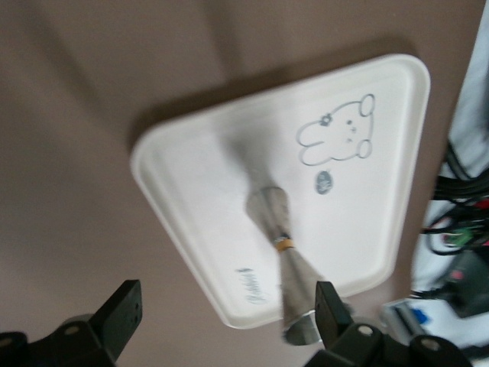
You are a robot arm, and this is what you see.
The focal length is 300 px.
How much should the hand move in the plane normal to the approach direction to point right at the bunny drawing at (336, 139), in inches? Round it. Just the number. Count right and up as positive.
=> 3, 4
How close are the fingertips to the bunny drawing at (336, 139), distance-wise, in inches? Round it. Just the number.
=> 6
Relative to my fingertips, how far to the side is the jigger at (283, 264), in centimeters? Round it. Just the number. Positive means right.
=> 4
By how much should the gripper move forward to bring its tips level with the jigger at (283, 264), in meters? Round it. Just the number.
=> 0.05
